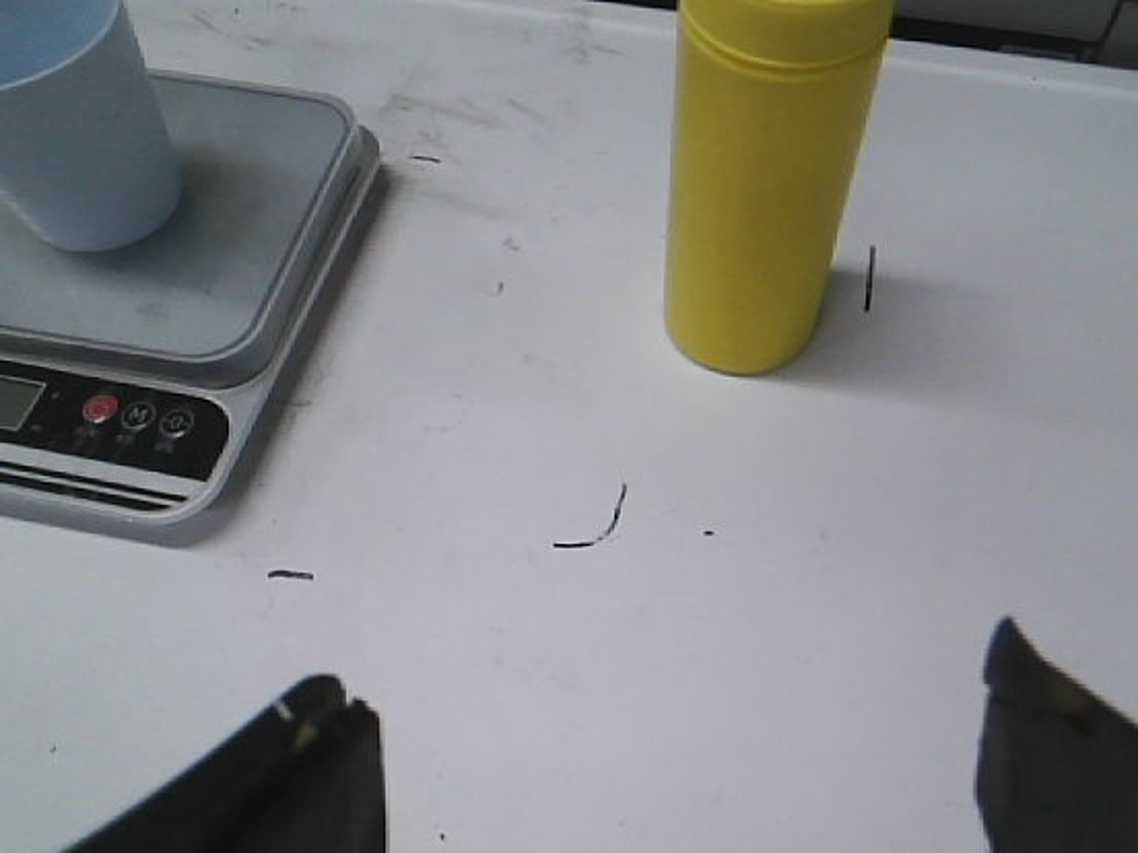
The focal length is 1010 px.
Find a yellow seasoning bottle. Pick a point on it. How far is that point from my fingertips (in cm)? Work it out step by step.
Where the fingertips would meet: pixel (679, 740), depth ≈ 11.7 cm
Yellow seasoning bottle: pixel (776, 64), depth ≈ 28.7 cm
Forward = object depth − fingertip depth = 28.7 − 11.7 = 17.0 cm
Right of the fingertips ≈ 3.2 cm
Down from the fingertips ≈ -14.4 cm
Total distance = √(forward² + right² + down²) = √(17.0² + 3.2² + (-14.4)²) = 22.5 cm
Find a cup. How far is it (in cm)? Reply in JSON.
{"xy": [89, 167], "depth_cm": 34.6}
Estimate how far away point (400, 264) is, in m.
0.438
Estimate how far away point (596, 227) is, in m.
0.456
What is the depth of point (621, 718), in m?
0.339
